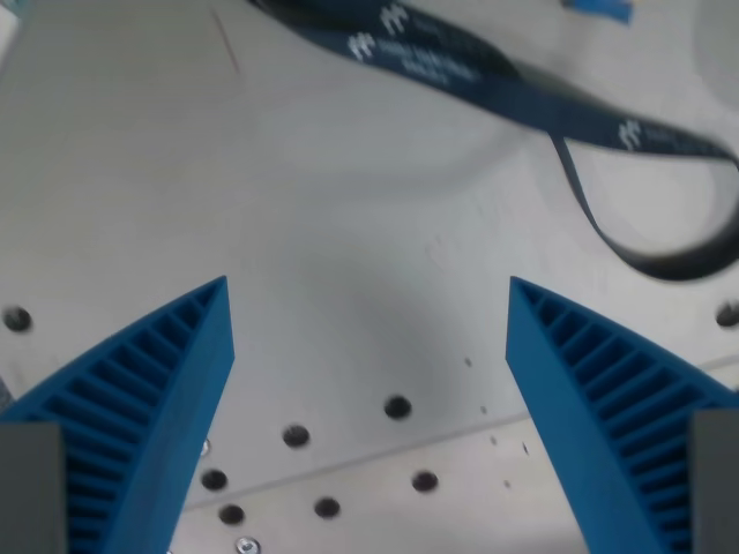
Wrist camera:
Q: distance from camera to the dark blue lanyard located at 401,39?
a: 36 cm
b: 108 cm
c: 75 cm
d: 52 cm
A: a: 36 cm
